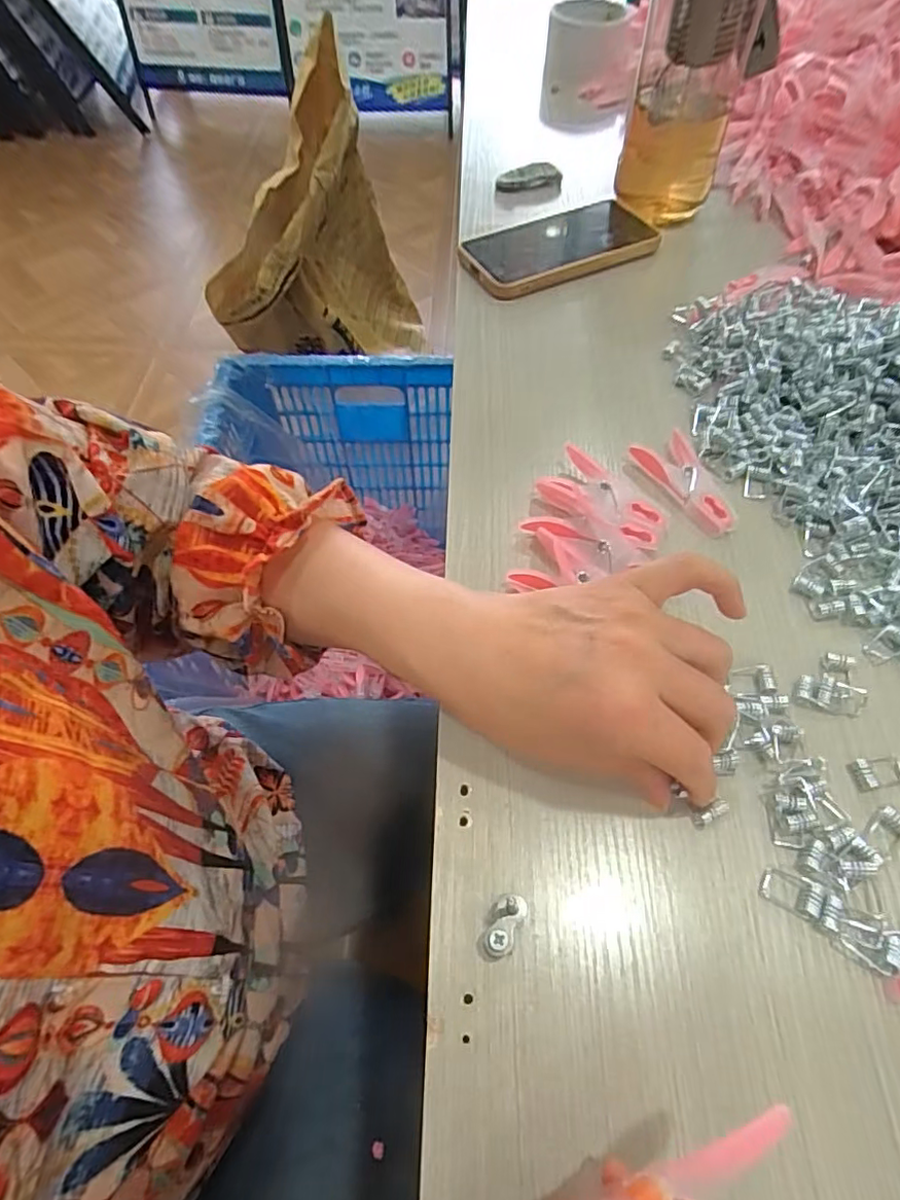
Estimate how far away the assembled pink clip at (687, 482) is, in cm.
34.7
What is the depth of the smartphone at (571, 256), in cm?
47.8
